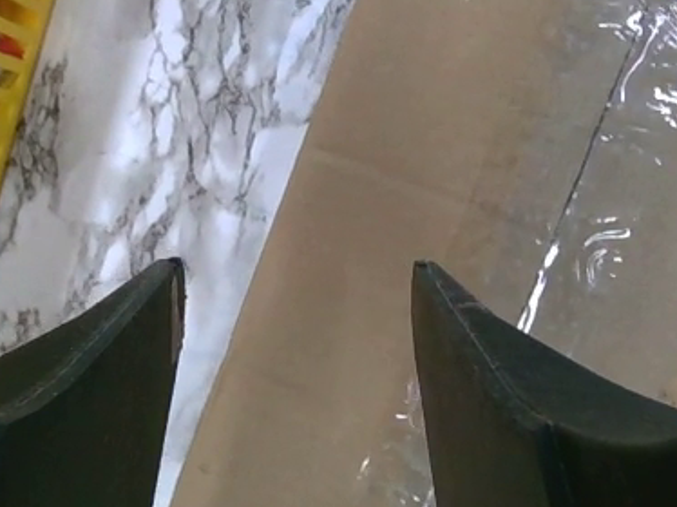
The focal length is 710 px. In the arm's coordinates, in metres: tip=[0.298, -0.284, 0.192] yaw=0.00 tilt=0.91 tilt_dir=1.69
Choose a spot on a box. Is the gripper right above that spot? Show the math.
Box: pixel (652, 174)
Going straight down, the gripper lands at: (340, 254)
Error right in the picture ≈ 0.090 m
Error up in the picture ≈ 0.023 m
Picture right, in the arm's axes = (cos(yaw), sin(yaw)) = (cos(0.00), sin(0.00)) = (1.000, 0.000)
Picture up, in the arm's axes = (-sin(yaw), cos(yaw)) = (0.000, 1.000)
Move = error right · picture right + error up · picture up = 0.090 · (1.000, 0.000) + 0.023 · (0.000, 1.000) = (0.090, 0.023) m
New position = tip + move = (0.298, -0.284) + (0.090, 0.023) = (0.388, -0.261) m
Distance to move = √(0.090² + 0.023²) = 0.093 m
Lined up (within 0.02 m)? 0.093 ≥ 0.02, so no
